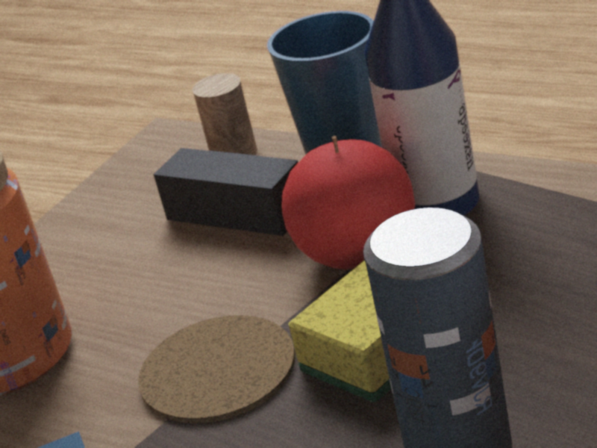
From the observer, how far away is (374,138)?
2.937ft

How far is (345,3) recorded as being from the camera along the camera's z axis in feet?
9.352

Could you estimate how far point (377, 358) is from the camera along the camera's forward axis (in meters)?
0.703

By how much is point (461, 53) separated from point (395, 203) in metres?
1.799

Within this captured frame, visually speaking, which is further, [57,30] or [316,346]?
[57,30]

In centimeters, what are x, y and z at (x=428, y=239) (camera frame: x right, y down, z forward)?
(5.8, 0.7, 59.2)

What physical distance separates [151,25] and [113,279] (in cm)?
215.6

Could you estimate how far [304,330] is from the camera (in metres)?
0.723

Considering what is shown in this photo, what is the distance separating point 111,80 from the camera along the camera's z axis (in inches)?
108.57

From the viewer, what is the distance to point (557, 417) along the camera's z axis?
2.217 feet

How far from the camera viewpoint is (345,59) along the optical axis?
2.779 ft

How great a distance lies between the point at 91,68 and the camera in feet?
9.285

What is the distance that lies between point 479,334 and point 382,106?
0.248 m

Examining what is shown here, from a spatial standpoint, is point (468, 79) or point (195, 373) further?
point (468, 79)

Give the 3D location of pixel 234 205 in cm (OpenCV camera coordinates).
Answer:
(-4.2, -1.2, 87.8)

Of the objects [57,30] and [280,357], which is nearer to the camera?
[280,357]

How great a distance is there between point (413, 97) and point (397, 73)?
18mm
